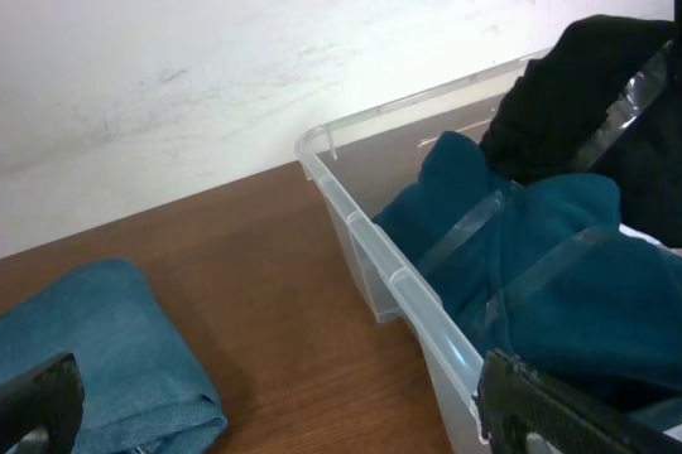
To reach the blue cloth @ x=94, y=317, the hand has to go left.
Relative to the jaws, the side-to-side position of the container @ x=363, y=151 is 6.1 cm right.
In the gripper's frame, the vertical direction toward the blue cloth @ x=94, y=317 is down.
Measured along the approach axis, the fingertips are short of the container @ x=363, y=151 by 24.2 cm.
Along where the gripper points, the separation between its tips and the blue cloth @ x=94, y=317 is 19.5 cm.
